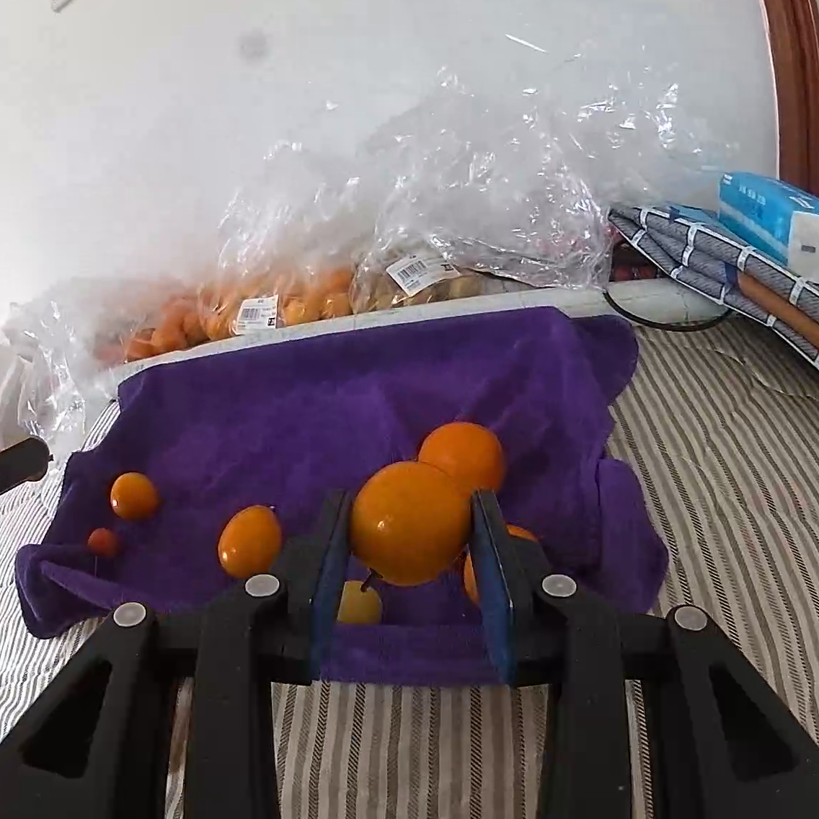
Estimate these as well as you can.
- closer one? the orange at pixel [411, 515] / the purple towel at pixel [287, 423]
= orange
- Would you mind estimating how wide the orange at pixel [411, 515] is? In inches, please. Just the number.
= 1.2
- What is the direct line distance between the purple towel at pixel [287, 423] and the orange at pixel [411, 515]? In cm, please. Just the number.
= 20.4
